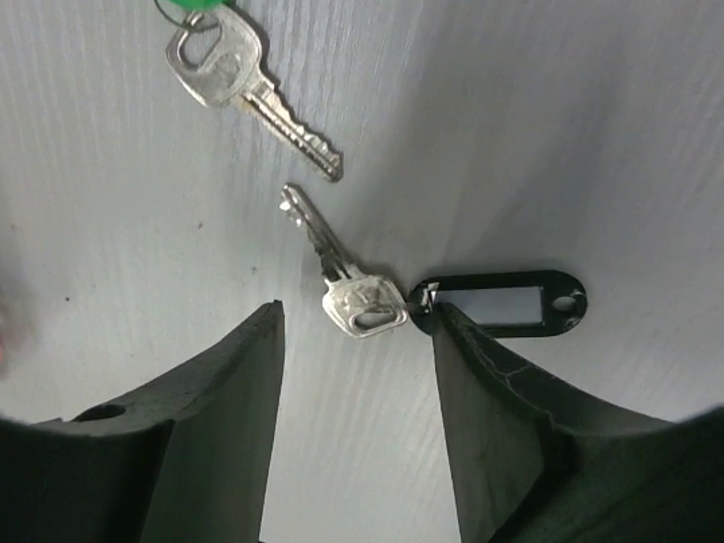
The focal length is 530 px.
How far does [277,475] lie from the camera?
218mm

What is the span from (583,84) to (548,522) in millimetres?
88

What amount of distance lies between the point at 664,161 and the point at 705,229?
2.1 cm

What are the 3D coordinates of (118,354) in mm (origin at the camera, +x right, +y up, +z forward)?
(-91, -31, 197)

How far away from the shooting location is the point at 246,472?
0.100 m

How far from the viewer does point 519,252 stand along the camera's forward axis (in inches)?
5.35

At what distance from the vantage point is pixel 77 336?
19.7cm

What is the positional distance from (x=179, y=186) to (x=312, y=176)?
0.040 metres

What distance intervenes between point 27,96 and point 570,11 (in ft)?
0.461

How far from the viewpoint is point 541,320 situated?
0.469 feet

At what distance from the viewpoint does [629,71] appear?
107 mm

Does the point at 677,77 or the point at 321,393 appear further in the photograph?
the point at 321,393

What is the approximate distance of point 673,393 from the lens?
150 mm

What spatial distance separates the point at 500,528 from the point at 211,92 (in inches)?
4.45

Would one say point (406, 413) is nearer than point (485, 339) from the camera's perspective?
No

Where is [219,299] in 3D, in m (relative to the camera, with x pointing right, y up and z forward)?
(-0.046, -0.009, 0.169)

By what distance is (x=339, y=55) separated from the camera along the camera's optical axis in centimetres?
11.8

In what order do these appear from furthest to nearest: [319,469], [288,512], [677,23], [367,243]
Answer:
[288,512] > [319,469] > [367,243] > [677,23]

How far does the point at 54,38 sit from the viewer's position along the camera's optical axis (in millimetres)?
131

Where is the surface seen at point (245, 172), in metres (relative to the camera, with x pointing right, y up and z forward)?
(-0.032, 0.027, 0.141)

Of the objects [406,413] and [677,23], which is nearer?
[677,23]

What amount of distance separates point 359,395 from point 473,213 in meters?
0.080

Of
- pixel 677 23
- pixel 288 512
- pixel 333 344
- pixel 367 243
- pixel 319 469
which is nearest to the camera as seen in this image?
pixel 677 23
